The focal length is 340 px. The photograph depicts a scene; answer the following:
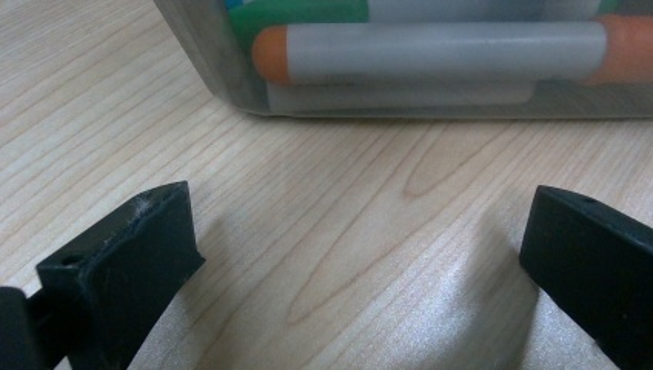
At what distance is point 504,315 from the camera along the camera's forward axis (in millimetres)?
90

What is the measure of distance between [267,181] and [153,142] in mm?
41

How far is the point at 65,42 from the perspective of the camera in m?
0.130

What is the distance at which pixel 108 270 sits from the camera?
0.057 meters

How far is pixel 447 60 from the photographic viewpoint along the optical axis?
0.089 m

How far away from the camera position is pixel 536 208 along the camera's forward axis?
80 millimetres

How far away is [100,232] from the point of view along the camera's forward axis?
6.1cm

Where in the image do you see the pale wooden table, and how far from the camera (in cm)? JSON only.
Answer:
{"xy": [308, 201], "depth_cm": 10.4}

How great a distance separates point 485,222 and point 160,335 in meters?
0.097

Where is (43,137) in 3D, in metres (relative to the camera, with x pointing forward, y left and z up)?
(0.111, 0.095, 0.016)

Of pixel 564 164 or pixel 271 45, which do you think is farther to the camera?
pixel 564 164

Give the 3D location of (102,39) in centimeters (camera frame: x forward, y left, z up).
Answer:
(13.1, 8.8, 5.8)

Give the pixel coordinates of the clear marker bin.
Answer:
(401, 99)

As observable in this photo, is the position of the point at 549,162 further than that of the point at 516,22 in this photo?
Yes

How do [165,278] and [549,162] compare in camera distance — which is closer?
[165,278]

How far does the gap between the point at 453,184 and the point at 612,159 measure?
0.184 feet

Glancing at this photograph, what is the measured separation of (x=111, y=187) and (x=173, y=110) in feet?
0.108

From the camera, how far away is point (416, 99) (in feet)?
0.335

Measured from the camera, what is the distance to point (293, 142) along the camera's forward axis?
0.113 metres
